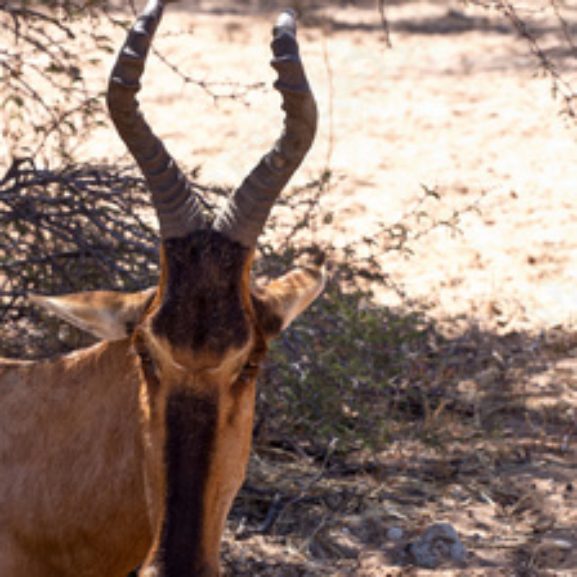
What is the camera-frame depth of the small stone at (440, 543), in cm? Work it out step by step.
Edge pixels: (407, 550), (466, 550)
Real size across the view: about 24.2 cm
Apparent size = 466 - 407 = 59 px
Focal length: about 3150 px
Depth = focal length * real size / apparent size = 3150 * 24.2 / 59 = 1292.0 cm
